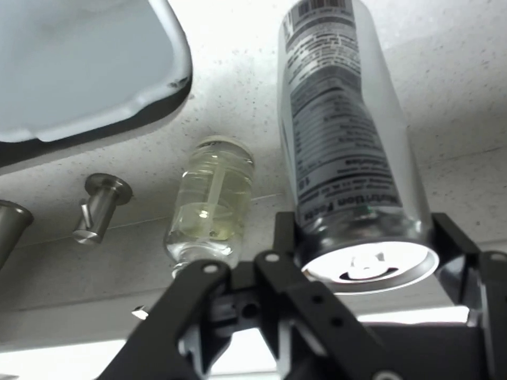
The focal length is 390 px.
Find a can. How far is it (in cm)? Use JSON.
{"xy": [365, 252], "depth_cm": 14.0}
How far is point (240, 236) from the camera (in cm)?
36.5
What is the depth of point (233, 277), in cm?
12.0
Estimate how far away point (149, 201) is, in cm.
47.9
